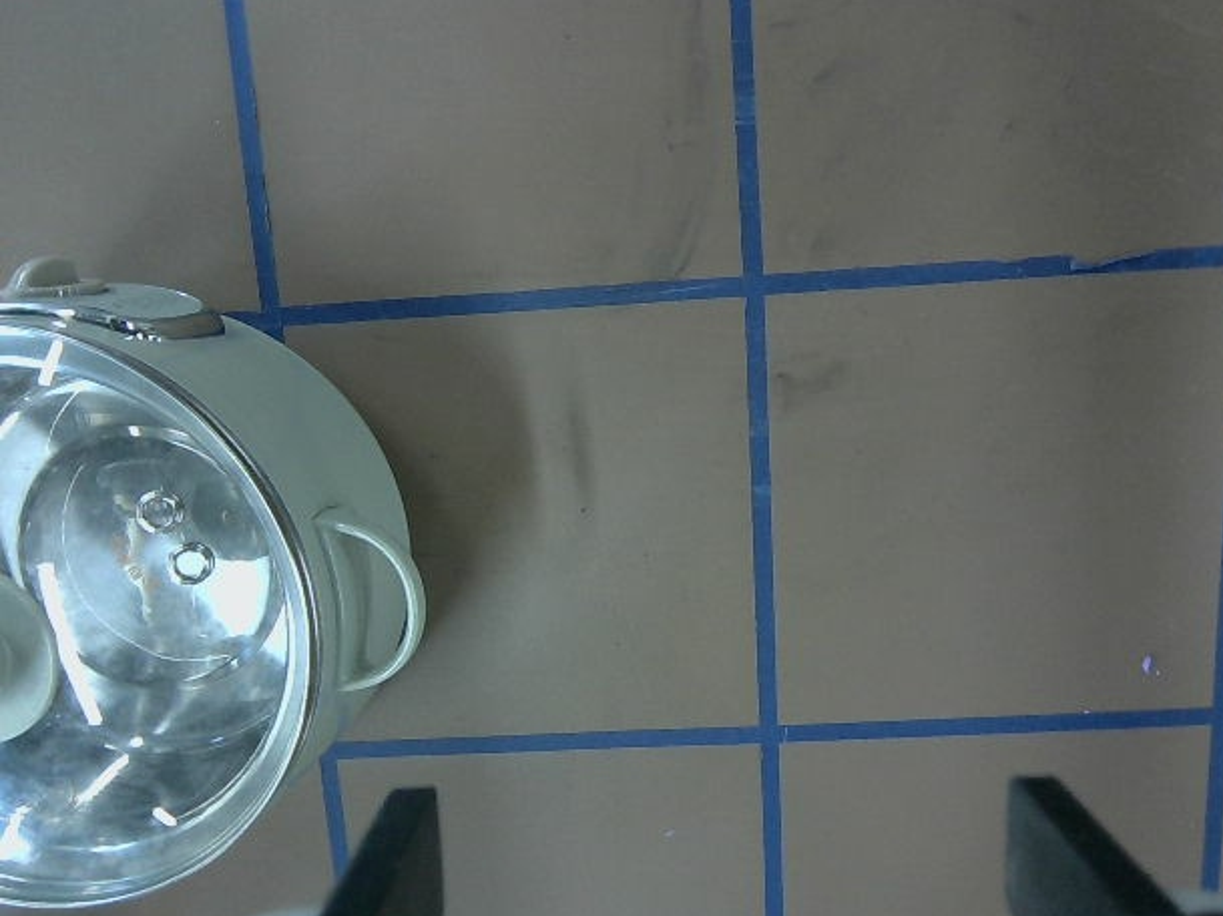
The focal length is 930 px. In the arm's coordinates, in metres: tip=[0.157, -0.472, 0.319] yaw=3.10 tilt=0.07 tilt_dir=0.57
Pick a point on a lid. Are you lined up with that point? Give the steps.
Lid: pixel (153, 597)
Where the gripper would land: (706, 487)
Offset right in the image ≈ -0.264 m
Offset up in the image ≈ -0.039 m
Image right, in the arm's axes = (cos(yaw), sin(yaw)) = (cos(3.10), sin(3.10)) = (-0.999, 0.042)
Image up, in the arm's axes = (-sin(yaw), cos(yaw)) = (-0.042, -0.999)
Move = offset right · image right + offset up · image up = -0.264 · (-0.999, 0.042) + (-0.039) · (-0.042, -0.999) = (0.265, 0.028) m
New position = tip + move = (0.157, -0.472) + (0.265, 0.028) = (0.422, -0.444) m
Length of the move = √(0.265² + 0.028²) = 0.266 m
Lined up (within 0.02 m)? 0.266 ≥ 0.02, so no
